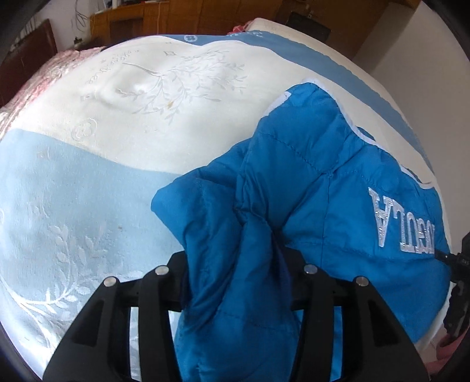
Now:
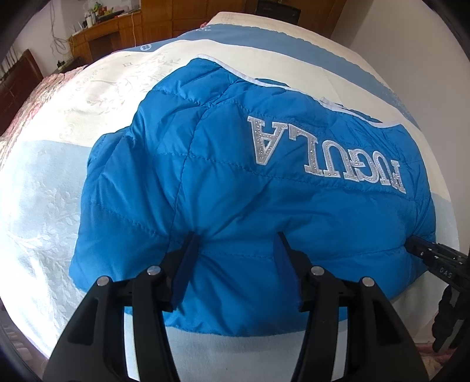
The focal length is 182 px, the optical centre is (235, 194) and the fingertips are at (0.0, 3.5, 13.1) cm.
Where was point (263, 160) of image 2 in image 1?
[382, 242]
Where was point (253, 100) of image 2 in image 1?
[369, 168]
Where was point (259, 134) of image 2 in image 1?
[378, 212]
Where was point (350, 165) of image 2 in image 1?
[418, 236]
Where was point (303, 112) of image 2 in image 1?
[397, 182]
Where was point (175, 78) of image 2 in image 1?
[294, 125]
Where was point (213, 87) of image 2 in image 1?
[336, 146]
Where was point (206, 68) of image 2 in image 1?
[329, 115]
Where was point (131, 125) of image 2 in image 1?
[243, 187]
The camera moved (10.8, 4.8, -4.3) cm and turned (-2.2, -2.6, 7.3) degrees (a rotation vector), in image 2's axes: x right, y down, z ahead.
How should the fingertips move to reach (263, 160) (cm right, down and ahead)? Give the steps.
Same point in image 1: (382, 242)
Lens distortion: too large to triangulate
Depth ≈ 14.3 cm
Right of the camera = (x - centre x) * depth / focal length = (263 - 235) * 14.3 / 182 = 2.2 cm
Down from the camera = (y - centre y) * depth / focal length = (160 - 194) * 14.3 / 182 = -2.7 cm
From the fingertips = (right, down, depth) - fingertips = (2.2, -2.7, 14.3) - (0.0, 3.5, 13.1) = (2.2, -6.2, 1.2) cm
Between the fingers? no
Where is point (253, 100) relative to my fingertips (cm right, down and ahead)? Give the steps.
Same point in image 1: (369, 168)
Lens distortion: too large to triangulate
Depth ≈ 17.0 cm
Right of the camera ≈ 1.9 cm
Down from the camera ≈ -9.6 cm
From the fingertips = (right, down, depth) - fingertips = (1.9, -9.6, 17.0) - (0.0, 3.5, 13.1) = (1.9, -13.1, 3.9) cm
Between the fingers? no
